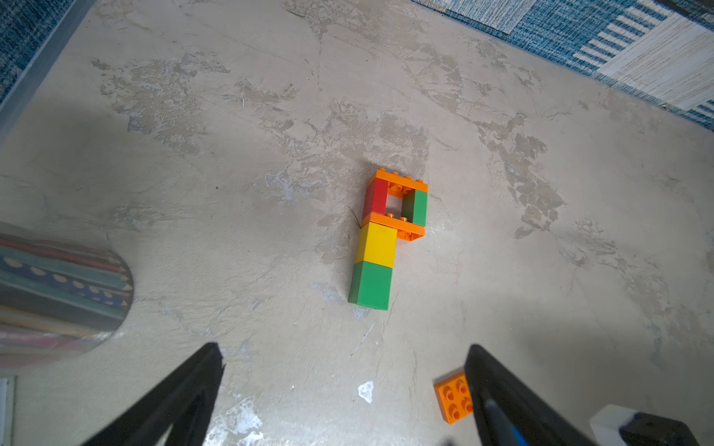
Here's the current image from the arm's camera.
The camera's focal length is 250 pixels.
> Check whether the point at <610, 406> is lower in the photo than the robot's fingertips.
Yes.
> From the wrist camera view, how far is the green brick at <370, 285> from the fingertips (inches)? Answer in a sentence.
The green brick at <370, 285> is located 5.8 in from the end effector's fingertips.
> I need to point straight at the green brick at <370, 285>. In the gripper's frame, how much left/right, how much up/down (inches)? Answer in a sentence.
The in-plane displacement from the gripper axis to the green brick at <370, 285> amounts to 0.9 in to the right and 3.0 in down.
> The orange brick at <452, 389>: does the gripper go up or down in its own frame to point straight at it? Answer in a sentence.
In the end effector's frame, pointing straight at the orange brick at <452, 389> requires the gripper to move down.
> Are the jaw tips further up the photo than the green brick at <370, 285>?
No.
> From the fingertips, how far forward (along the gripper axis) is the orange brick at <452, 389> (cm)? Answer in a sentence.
Depth-wise, along the approach, the orange brick at <452, 389> lies in front of the fingers by 8.9 cm.
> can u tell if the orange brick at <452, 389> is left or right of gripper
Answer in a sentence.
Relative to my fingers, the orange brick at <452, 389> is on my right.
